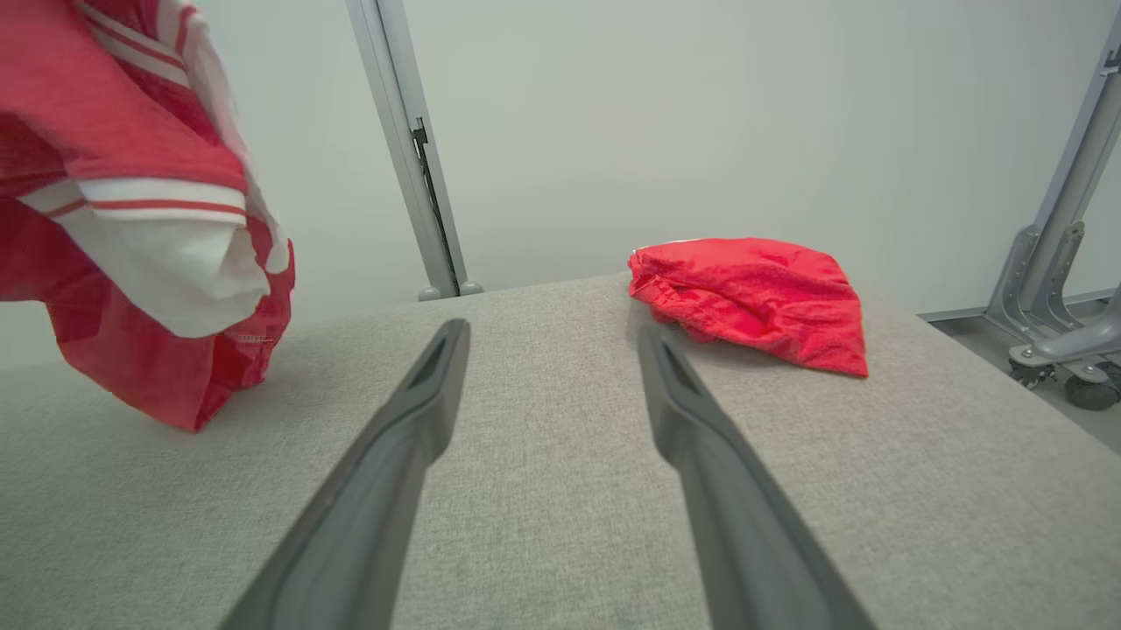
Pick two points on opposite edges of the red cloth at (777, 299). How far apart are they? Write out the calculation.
Real size ≈ 15.1 cm
Edges: (629, 263), (861, 320)
Size in pixels = √((861 - 629)² + (320 - 263)²) = 239 px
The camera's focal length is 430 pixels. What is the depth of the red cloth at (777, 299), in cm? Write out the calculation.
Depth = focal length · real size / size in pixels = 430 · 15.1 / 239 = 27.2 cm
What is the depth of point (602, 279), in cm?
42.2
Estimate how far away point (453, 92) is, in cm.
56.2
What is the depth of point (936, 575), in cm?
15.6
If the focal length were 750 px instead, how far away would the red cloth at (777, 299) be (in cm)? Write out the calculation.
Depth = focal length · real size / size in pixels = 750 · 15.1 / 239 = 47.4 cm
